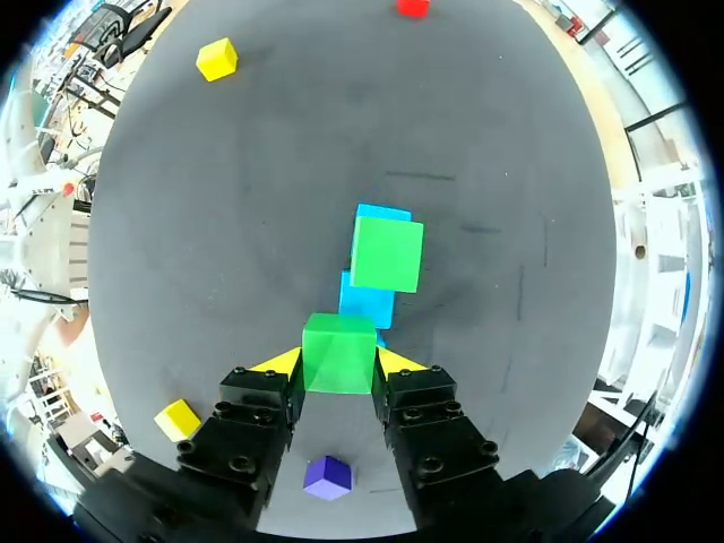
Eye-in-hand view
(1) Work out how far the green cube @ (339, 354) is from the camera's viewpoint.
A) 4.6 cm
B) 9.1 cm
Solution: B)
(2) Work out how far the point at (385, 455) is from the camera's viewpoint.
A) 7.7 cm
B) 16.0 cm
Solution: B)
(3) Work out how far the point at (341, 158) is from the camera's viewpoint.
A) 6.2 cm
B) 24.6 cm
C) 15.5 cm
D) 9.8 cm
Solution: C)
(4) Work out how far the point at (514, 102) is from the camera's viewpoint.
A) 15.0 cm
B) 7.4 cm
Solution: A)
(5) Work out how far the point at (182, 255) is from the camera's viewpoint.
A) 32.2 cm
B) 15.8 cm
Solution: B)
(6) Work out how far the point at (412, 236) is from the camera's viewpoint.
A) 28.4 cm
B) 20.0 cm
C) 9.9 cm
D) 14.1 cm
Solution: C)
